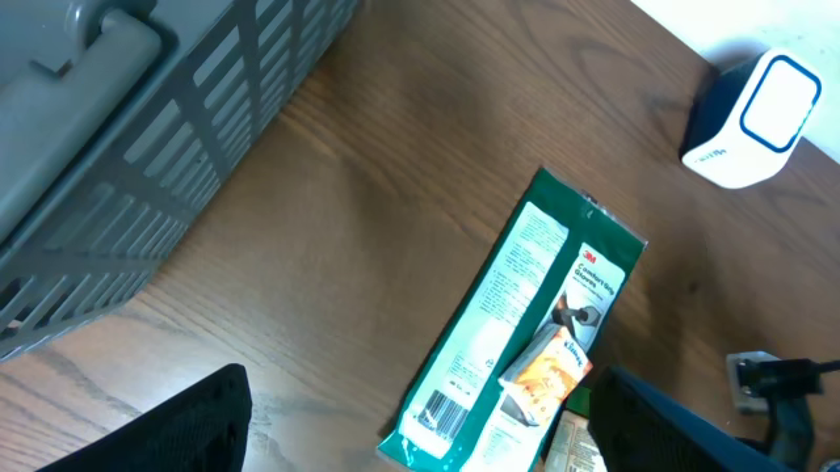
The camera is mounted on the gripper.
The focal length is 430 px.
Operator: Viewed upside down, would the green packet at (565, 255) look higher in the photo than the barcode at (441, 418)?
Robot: No.
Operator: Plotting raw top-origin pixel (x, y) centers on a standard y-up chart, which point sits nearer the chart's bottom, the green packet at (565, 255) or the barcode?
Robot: The green packet.
